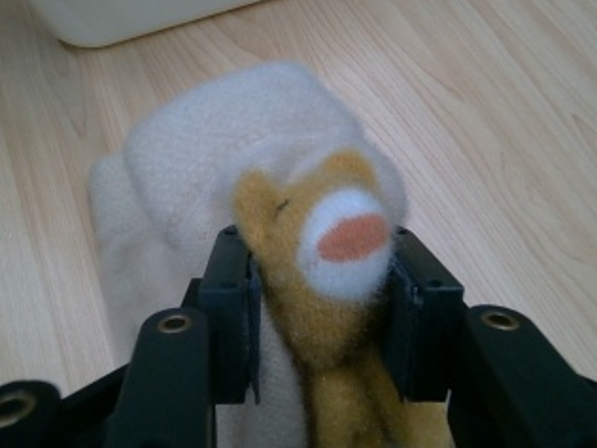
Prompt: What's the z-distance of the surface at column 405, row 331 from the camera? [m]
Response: 0.074 m

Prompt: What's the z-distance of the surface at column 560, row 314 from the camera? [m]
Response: 0.225 m

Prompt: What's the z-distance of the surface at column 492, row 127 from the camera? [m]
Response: 0.267 m

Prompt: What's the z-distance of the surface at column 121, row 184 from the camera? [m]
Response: 0.210 m

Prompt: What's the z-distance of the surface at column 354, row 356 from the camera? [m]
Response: 0.084 m

